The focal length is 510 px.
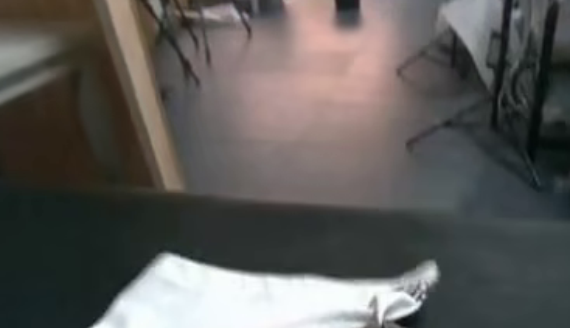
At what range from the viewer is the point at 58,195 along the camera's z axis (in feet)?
1.42

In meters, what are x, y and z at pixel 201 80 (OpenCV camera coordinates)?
(-0.506, -0.514, 3.365)

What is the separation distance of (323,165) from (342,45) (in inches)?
71.57

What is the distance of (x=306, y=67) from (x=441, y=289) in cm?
321.1

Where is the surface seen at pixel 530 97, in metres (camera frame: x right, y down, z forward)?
(1.106, -0.305, 2.209)

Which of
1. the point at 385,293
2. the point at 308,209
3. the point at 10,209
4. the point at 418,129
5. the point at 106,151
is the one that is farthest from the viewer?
the point at 418,129

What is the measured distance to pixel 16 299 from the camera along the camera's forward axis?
1.068ft

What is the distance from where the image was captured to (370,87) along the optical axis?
117.90 inches

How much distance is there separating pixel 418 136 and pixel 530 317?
208.8 cm

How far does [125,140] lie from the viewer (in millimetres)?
1145

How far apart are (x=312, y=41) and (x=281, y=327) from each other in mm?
3847

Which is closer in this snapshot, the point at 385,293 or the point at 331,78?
the point at 385,293

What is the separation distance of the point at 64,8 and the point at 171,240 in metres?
1.06

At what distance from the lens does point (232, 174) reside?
224.0 cm

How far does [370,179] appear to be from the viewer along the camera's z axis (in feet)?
6.74

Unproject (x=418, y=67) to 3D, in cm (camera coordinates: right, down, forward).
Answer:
(85.4, -60.9, 323.1)

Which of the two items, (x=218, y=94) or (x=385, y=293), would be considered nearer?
(x=385, y=293)

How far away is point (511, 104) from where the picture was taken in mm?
2056

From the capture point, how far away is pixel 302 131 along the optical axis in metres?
2.55

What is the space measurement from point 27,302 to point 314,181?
1.80m

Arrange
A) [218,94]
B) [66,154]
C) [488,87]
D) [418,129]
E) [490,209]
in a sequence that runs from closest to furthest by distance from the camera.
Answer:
[66,154]
[490,209]
[418,129]
[488,87]
[218,94]

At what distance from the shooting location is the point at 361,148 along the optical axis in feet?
7.57

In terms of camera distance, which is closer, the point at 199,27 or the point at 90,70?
the point at 90,70
